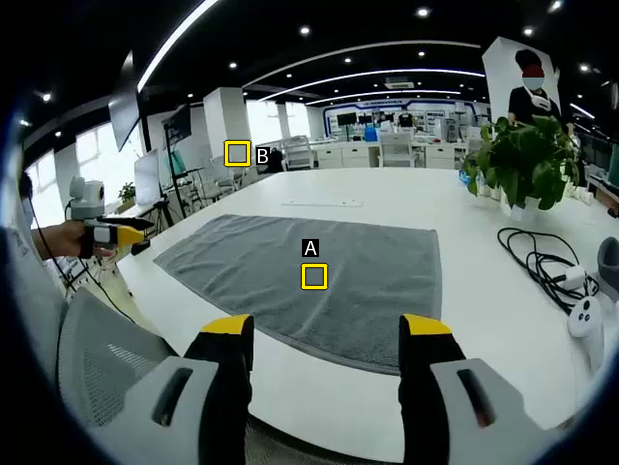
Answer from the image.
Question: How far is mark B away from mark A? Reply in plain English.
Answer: 4.65 m or so.

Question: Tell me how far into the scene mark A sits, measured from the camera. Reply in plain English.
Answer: Looks like 0.35 m.

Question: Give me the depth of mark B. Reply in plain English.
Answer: The depth is 4.23 m.

